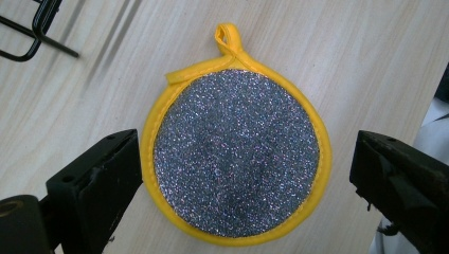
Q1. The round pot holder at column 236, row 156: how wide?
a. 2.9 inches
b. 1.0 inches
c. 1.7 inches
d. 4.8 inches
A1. d. 4.8 inches

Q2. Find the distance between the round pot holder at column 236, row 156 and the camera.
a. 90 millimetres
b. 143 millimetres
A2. b. 143 millimetres

